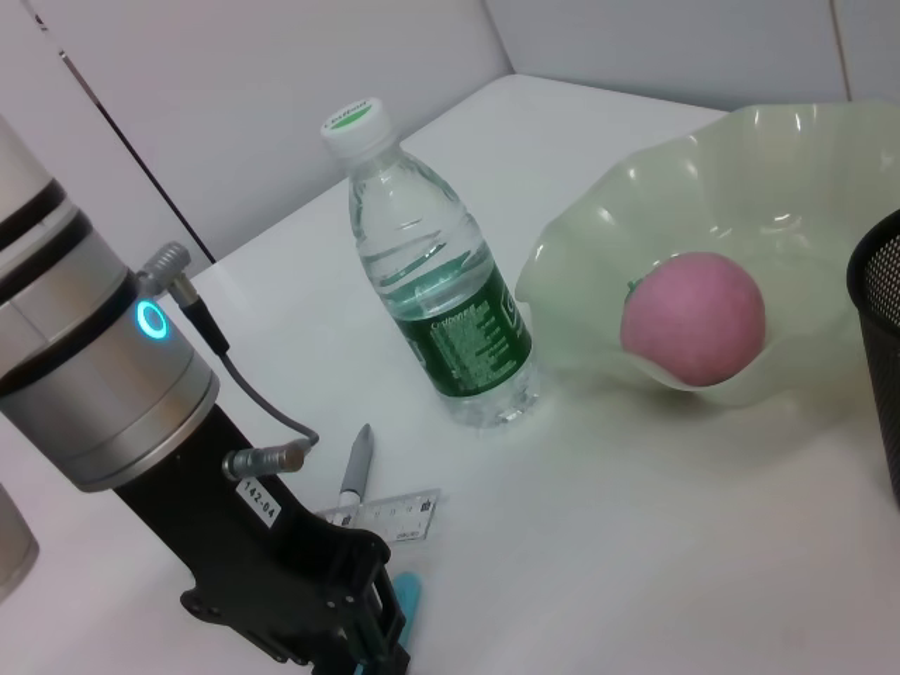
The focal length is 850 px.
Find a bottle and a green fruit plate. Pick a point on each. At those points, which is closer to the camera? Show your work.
Bottle: pixel (436, 304), depth: about 40.7 cm
Green fruit plate: pixel (789, 183), depth: about 46.5 cm
Compare the depths: 40.7 < 46.5
Closer to the camera: bottle
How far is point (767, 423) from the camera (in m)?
0.380
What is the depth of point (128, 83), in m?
0.752
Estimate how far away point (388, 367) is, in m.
0.546
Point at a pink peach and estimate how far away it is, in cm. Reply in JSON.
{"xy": [693, 318], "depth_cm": 37.7}
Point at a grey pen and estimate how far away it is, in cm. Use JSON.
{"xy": [356, 466], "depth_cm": 46.4}
